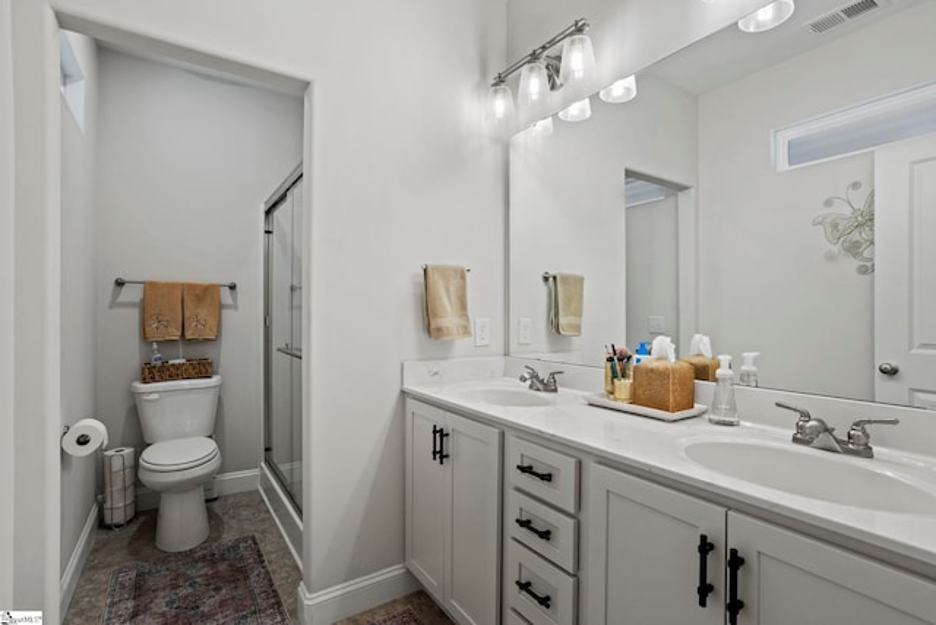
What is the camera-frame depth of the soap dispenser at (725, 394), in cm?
126.1
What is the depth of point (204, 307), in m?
2.746
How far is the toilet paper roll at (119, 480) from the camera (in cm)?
242.4
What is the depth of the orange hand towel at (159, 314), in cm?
263.9
